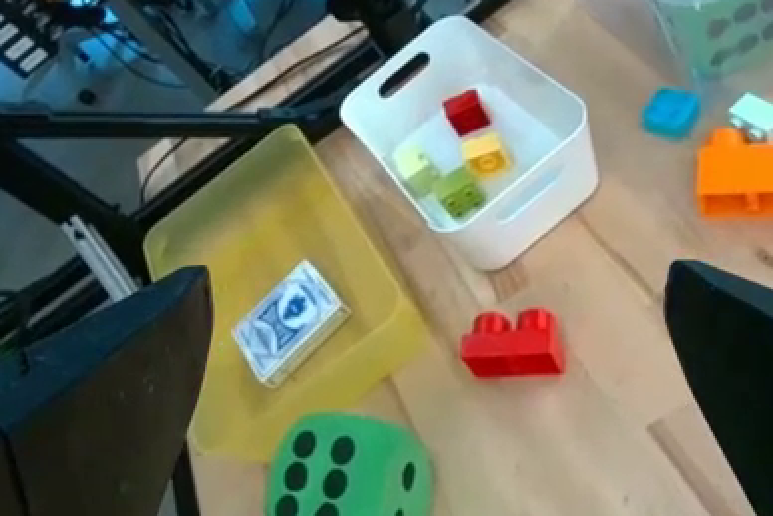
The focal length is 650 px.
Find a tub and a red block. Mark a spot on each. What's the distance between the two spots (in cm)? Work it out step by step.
Tub: at (526, 194), depth: about 46.4 cm
Red block: at (511, 341), depth: about 43.0 cm
Difference across the image: about 9.9 cm
Depth difference = 46.4 - 43.0 = 3.4 cm
Total distance = sqrt(difference across the image^2 + depth difference^2) = sqrt(9.9^2 + 3.4^2) = 10.5 cm
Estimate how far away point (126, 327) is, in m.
0.081
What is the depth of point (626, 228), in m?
0.472
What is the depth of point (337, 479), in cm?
38.3
